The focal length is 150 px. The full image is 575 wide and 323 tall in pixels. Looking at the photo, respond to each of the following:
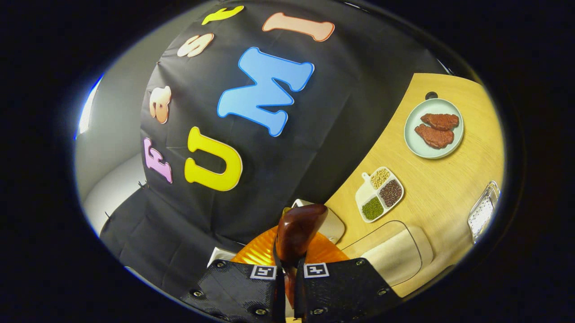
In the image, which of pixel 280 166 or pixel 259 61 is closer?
pixel 259 61

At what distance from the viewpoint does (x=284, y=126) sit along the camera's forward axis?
0.521 metres

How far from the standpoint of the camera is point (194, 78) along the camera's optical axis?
1.435 ft

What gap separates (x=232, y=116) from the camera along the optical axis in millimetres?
524

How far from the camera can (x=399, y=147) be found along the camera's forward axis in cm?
36.6

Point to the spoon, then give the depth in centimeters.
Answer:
(297, 229), 7.6 centimeters

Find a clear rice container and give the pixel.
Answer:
(395, 251)

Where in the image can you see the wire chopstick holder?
(483, 210)

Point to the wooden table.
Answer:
(449, 179)

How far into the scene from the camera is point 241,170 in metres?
0.628

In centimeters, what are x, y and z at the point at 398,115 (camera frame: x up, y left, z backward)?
(20.8, -41.8, -39.4)

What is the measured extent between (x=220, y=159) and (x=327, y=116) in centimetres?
50.8

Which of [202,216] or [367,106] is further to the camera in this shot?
[202,216]

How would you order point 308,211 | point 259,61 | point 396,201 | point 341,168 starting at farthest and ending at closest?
point 341,168
point 259,61
point 396,201
point 308,211

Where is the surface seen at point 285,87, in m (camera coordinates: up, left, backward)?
(0.311, 0.012, -0.446)

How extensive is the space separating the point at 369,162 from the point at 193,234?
114.2cm

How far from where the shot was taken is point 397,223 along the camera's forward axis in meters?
0.260

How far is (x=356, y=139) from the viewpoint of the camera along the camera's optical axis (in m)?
0.503

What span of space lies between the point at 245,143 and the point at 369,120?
0.508m

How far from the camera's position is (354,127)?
48.2 centimetres

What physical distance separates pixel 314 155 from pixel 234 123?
0.360 meters
